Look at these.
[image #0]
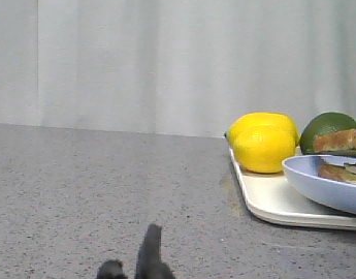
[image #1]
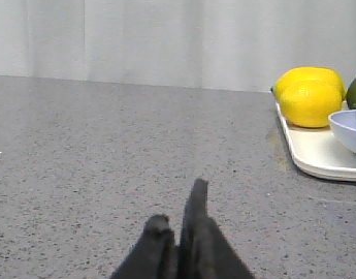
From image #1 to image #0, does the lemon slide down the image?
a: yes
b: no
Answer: a
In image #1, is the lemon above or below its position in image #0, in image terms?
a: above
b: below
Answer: a
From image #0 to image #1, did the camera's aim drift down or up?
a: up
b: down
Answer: b
